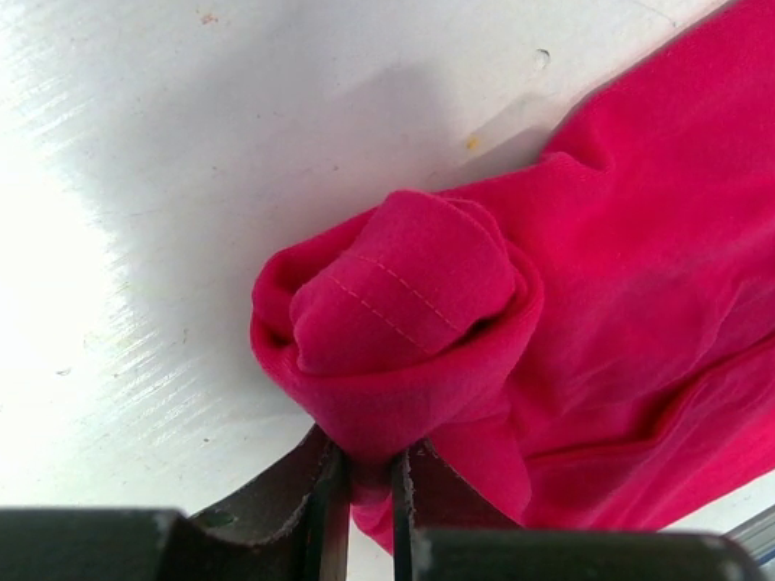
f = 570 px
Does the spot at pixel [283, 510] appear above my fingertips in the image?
no
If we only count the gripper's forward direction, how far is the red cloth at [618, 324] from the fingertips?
about 0.026 m
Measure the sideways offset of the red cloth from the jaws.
right: 0.067 m
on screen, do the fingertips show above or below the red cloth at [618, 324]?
below
